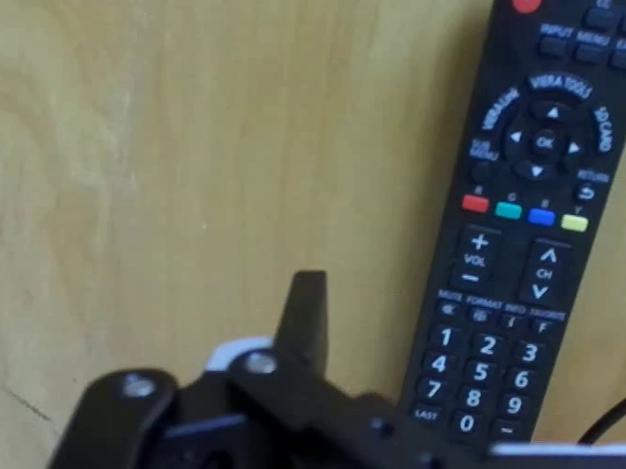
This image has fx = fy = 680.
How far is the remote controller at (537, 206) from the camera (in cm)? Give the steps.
Real size ≈ 4.8 cm
Endpoints: (451, 183), (599, 223)
Size in pixels = √((599 - 451)² + (223 - 183)²) = 153 px
Depth = focal length × real size / size in pixels = 680 × 4.8 / 153 = 21.3 cm
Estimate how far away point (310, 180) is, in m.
0.24
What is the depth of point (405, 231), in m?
0.24
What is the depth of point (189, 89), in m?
0.23
